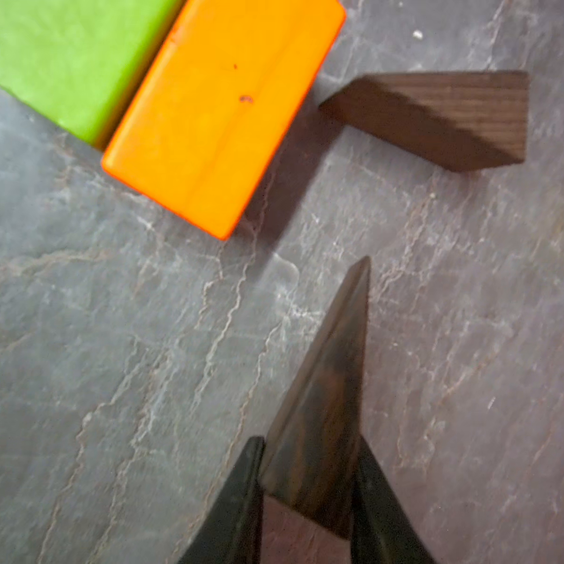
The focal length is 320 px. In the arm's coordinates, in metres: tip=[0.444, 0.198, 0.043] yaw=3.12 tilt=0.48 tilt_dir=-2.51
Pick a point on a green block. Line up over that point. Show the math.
Green block: pixel (68, 53)
Where the gripper would land: (302, 456)
Offset right in the image ≈ -0.049 m
Offset up in the image ≈ 0.094 m
Image right, in the arm's axes = (cos(yaw), sin(yaw)) = (cos(3.12), sin(3.12)) = (-1.000, 0.022)
Image up, in the arm's axes = (-sin(yaw), cos(yaw)) = (-0.022, -1.000)
Move = offset right * image right + offset up * image up = -0.049 * (-1.000, 0.022) + 0.094 * (-0.022, -1.000) = (0.047, -0.095) m
New position = tip + move = (0.444, 0.198) + (0.047, -0.095) = (0.491, 0.103) m
Length of the move = sqrt(0.047^2 + (-0.095)^2) = 0.106 m
Lined up to begin with (within 0.02 m)? 0.106 >= 0.02, so no
